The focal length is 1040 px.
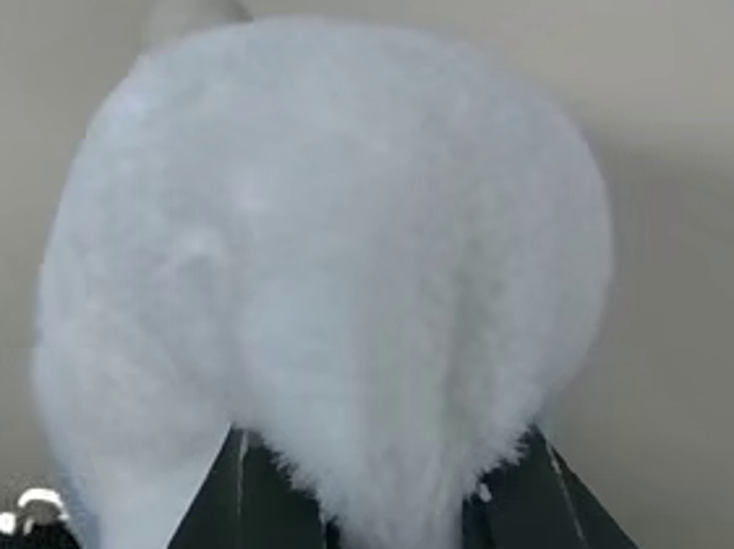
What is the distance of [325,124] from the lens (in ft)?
0.272

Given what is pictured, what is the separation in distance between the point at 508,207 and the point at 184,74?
0.104 ft

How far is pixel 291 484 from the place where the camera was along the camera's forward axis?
0.233 feet

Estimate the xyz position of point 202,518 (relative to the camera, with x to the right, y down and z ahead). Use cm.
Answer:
(-1.1, 1.7, 6.9)

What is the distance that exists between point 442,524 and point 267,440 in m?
0.014

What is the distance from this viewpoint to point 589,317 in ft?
0.274

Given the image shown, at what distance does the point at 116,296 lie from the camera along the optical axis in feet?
0.299

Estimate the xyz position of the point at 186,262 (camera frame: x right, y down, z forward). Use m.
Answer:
(-0.015, -0.001, 0.086)

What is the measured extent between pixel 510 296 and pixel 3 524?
104 mm

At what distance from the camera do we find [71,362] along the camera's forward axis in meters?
0.095

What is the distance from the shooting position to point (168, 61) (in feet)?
0.305

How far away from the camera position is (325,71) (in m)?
0.086

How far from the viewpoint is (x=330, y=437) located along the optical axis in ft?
0.234

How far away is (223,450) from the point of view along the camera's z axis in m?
0.076

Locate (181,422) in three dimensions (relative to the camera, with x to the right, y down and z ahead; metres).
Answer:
(-0.016, 0.013, 0.087)
